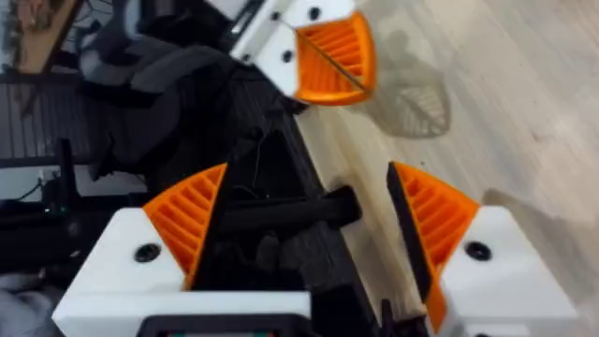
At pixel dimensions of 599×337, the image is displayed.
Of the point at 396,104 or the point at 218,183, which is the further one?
the point at 396,104

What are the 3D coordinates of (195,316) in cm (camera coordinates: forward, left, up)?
(9.7, 3.1, -4.3)

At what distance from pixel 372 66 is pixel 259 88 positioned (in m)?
1.521

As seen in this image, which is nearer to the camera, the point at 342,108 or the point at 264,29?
the point at 264,29

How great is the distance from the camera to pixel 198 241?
5.09 inches

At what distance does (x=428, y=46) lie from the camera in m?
0.387

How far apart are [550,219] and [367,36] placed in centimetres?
23.5

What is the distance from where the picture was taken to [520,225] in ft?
1.053

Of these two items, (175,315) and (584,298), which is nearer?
(175,315)

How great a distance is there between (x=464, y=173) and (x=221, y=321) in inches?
12.71

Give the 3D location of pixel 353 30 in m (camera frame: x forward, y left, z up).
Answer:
(0.245, -0.036, 0.096)

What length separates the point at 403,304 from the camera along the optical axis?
38.6 cm

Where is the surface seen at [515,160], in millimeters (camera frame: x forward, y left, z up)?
(326, -202, 3)

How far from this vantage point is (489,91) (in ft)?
1.129

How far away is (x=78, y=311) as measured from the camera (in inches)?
3.93

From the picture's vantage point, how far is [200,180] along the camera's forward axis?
0.540 feet

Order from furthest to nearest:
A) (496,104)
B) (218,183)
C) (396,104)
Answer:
(396,104), (496,104), (218,183)

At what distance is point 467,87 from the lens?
1.172ft

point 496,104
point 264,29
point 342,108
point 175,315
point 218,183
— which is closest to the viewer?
point 175,315

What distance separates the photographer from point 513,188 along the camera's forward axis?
32.6 centimetres

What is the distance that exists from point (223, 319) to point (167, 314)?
0.055ft

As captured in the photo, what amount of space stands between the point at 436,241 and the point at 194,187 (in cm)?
10.8

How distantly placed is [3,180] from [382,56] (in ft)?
6.580
